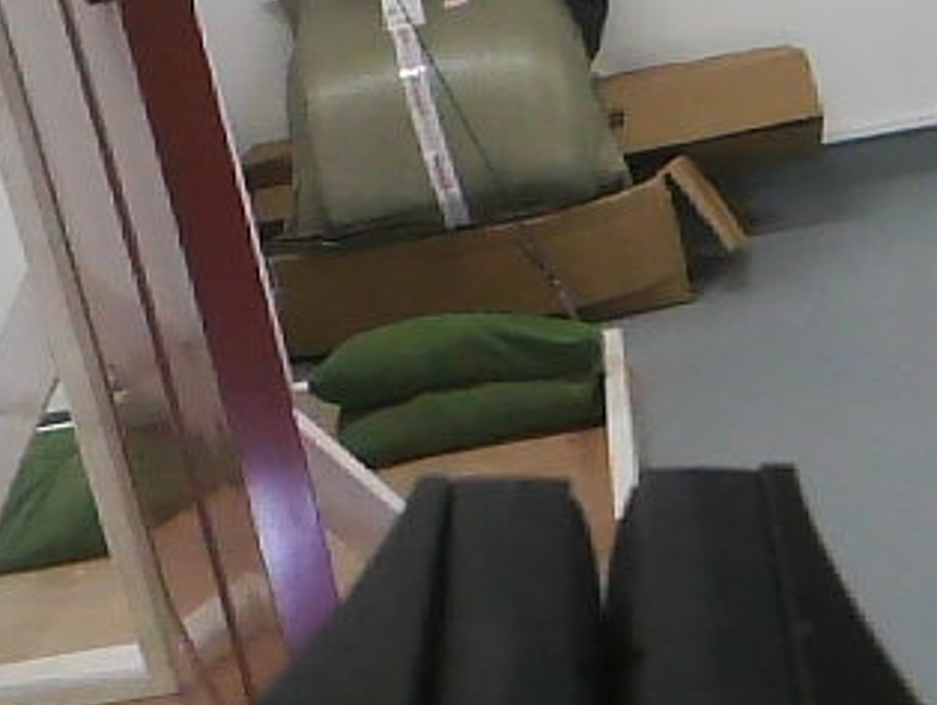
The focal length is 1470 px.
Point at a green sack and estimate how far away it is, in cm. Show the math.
Position in the image: (449, 351)
Opposite edges: (313, 374), (597, 334)
Span in pixels = sqrt((597 - 313)**2 + (374 - 334)**2) = 287 px
Actual span ~ 43.5 cm
Depth = focal length * actual span / span in pixels = 1470 * 43.5 / 287 = 222.8 cm
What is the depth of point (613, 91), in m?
2.936
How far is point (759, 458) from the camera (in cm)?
214.0
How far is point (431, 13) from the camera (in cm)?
270.6
